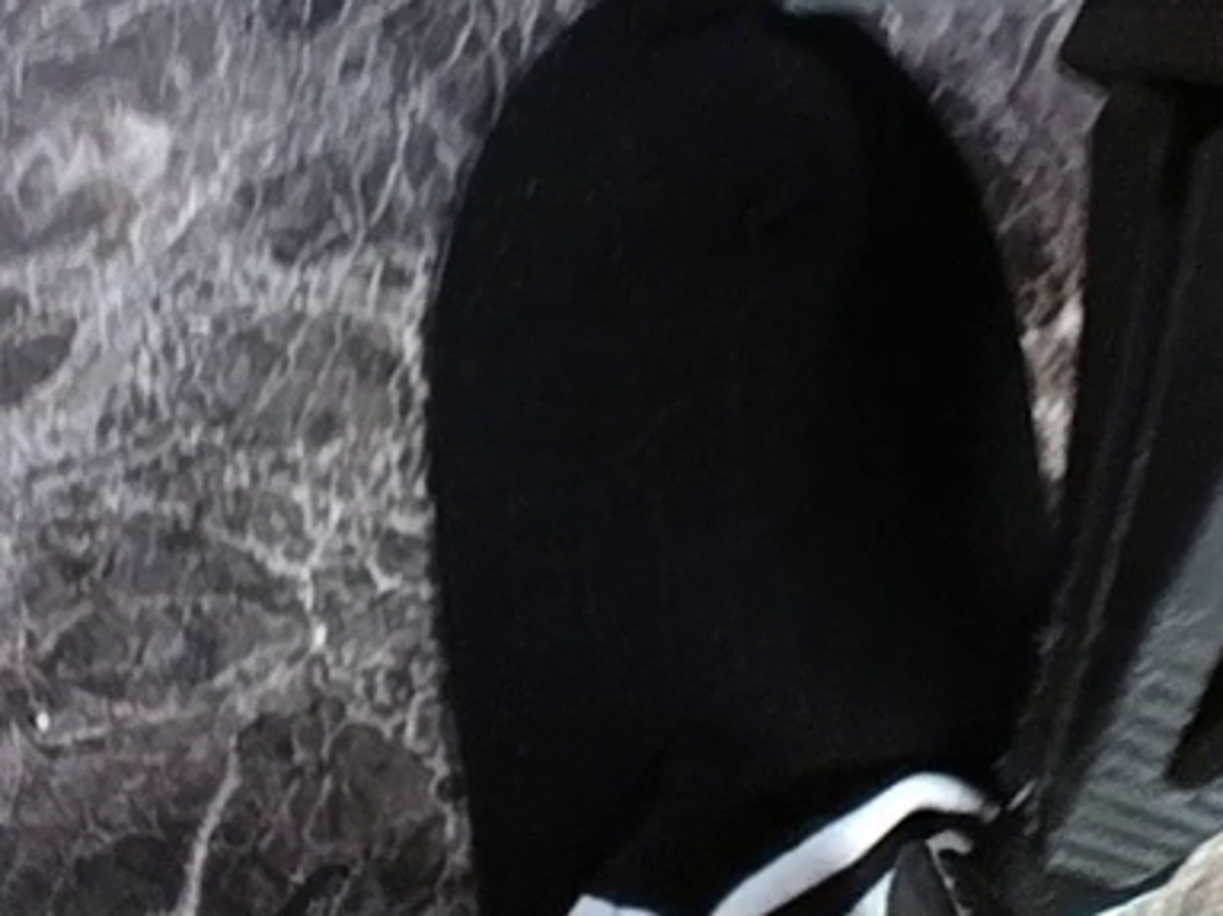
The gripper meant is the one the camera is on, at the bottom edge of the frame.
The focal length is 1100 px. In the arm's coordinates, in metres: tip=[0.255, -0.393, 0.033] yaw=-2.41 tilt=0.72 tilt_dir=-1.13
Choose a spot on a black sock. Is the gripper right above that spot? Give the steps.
Black sock: at (739, 473)
Where the gripper would land: (603, 876)
Error right in the picture ≈ 0.017 m
Error up in the picture ≈ 0.044 m
Picture right, in the arm's axes = (cos(yaw), sin(yaw)) = (cos(-2.41), sin(-2.41)) = (-0.744, -0.668)
Picture up, in the arm's axes = (-sin(yaw), cos(yaw)) = (0.668, -0.744)
Move = error right · picture right + error up · picture up = 0.017 · (-0.744, -0.668) + 0.044 · (0.668, -0.744) = (0.017, -0.044) m
Goal = tip + move = (0.255, -0.393) + (0.017, -0.044) = (0.272, -0.437) m
Distance to move = √(0.017² + (-0.044)²) = 0.047 m
Lined up (within 0.02 m)? 0.047 ≥ 0.02, so no
